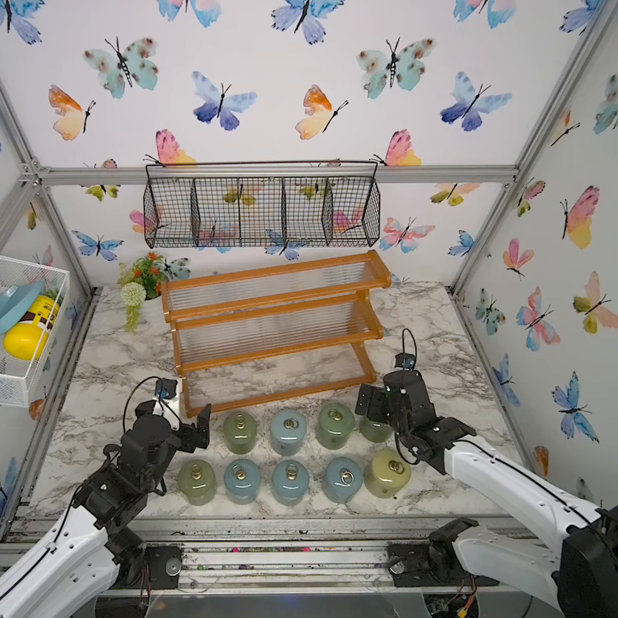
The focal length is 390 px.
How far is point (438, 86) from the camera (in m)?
0.83
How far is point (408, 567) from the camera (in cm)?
74.6
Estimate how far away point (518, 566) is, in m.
0.53
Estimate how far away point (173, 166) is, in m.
0.96
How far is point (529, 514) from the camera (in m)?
0.48
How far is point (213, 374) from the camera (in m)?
1.04
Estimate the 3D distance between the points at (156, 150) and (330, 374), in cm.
71.1
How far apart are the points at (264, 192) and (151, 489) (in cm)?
71.5
